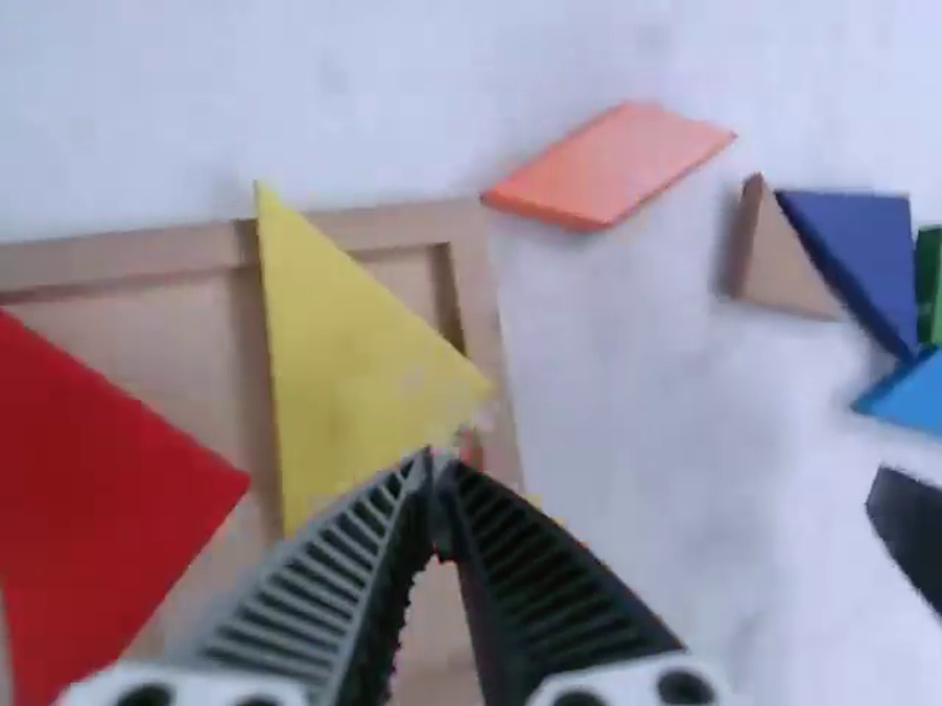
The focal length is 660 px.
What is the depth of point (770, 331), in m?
0.192
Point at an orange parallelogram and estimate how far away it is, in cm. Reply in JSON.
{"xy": [611, 163], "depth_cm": 17.1}
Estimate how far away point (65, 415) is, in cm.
13.9
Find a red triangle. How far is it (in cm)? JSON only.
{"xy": [89, 502], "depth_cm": 14.0}
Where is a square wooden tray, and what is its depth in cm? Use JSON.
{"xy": [134, 255], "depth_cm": 14.3}
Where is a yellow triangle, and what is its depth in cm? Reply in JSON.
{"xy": [346, 375], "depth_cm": 15.3}
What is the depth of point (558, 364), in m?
0.175
